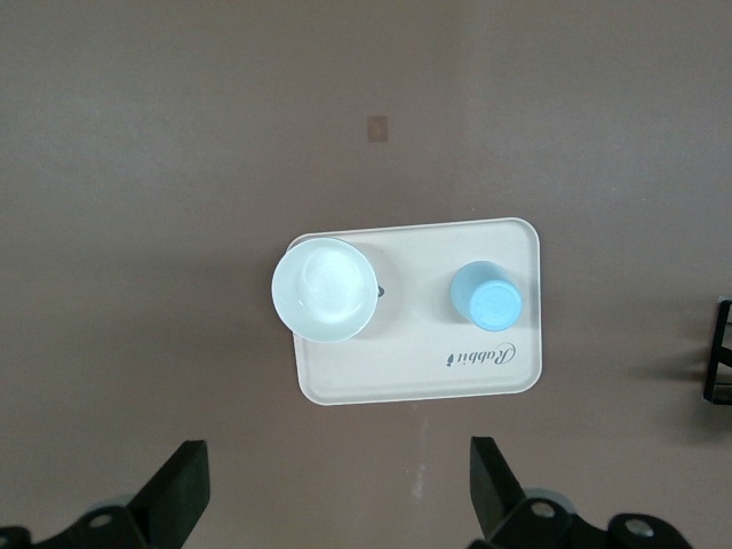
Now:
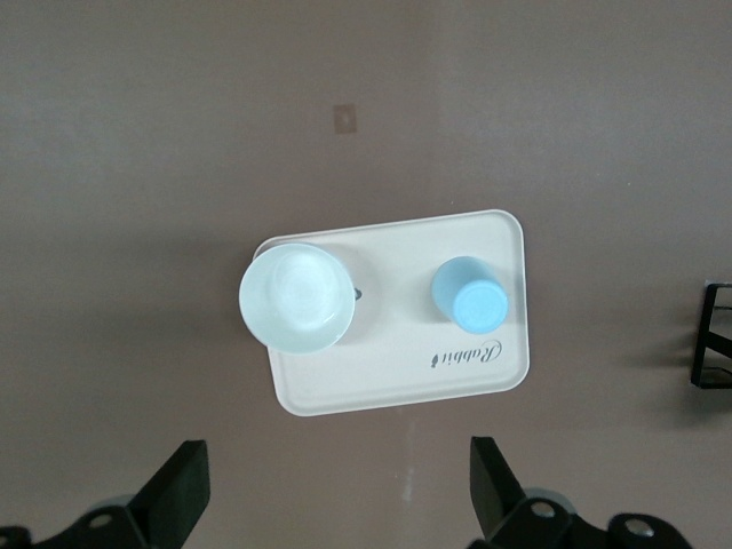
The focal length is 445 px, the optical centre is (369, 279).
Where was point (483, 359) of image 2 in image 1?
[497, 361]
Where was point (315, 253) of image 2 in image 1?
[343, 249]
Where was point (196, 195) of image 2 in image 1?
[238, 192]
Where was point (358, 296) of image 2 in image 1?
[381, 294]
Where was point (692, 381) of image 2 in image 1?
[705, 396]
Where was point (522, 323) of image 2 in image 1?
[536, 328]
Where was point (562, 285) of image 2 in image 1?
[576, 293]
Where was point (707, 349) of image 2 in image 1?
[720, 364]
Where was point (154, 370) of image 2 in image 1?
[188, 352]
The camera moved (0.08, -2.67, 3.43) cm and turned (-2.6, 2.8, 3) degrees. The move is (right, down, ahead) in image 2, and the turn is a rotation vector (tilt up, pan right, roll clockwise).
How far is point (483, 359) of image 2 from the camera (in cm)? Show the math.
Match in image 1: (497, 361)
Lens distortion: small
With the camera's turn undone = (497, 361) rotated by (2.6, -2.8, -3) degrees = (476, 333)
Disparity in y = 333 - 359 = -26 px
Pixels from centre = 333 - 279 = 54 px
Depth = (focal length * move down - pixels from centre * move ahead) / disparity = (445 * (-2.67) - 54 * 3.43) / (-26) = (-1188.15 - 185.22) / (-26) = -1373.37 / (-26) = 52.8 cm
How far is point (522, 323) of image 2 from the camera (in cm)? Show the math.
Match in image 1: (536, 328)
Lens distortion: small
With the camera's turn undone = (536, 328) rotated by (2.6, -2.8, -3) degrees = (513, 299)
Disparity in y = 299 - 323 = -24 px
Pixels from centre = 299 - 279 = 20 px
Depth = (focal length * move down - pixels from centre * move ahead) / disparity = (445 * (-2.67) - 20 * 3.43) / (-24) = (-1188.15 - 68.6) / (-24) = -1256.75 / (-24) = 52.4 cm
